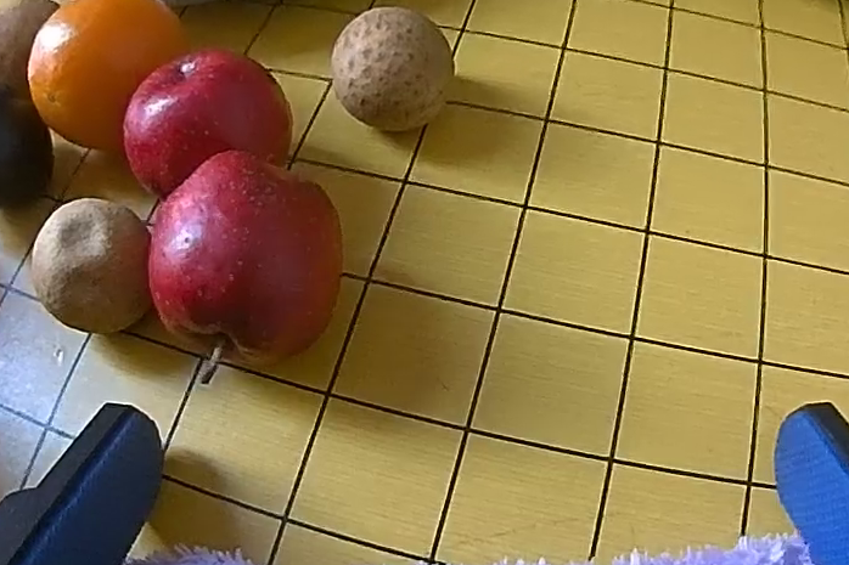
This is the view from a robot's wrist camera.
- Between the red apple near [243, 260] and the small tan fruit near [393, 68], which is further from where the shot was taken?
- the small tan fruit
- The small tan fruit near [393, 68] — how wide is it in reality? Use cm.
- approx. 2.3 cm
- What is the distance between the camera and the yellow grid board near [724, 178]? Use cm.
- approx. 14.7 cm
